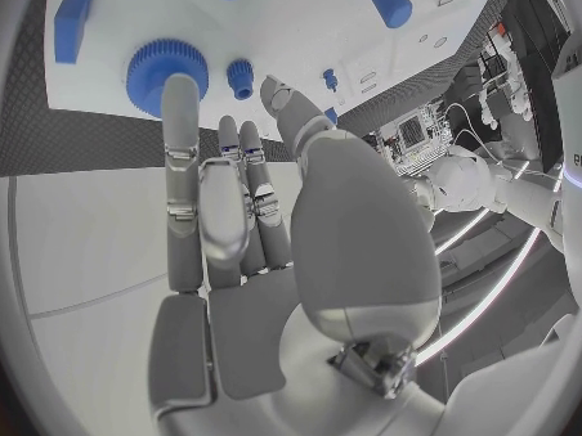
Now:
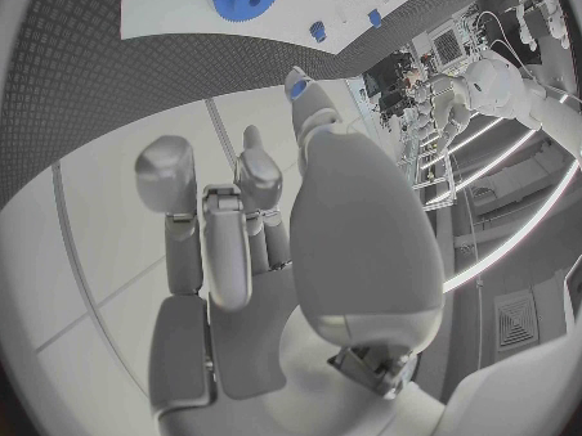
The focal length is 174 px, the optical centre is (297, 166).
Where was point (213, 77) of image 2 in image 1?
[147, 153]
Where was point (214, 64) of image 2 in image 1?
[147, 142]
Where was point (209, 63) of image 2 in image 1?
[141, 141]
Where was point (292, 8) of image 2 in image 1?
[229, 103]
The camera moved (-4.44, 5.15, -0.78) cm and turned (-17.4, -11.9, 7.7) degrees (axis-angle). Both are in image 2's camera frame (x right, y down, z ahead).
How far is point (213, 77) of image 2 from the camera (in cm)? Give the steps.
In image 1: (147, 153)
Lens distortion: too large to triangulate
Depth by eye ≈ 22.0 cm
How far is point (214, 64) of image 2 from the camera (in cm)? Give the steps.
In image 1: (147, 142)
Lens distortion: too large to triangulate
Depth by eye ≈ 19.8 cm
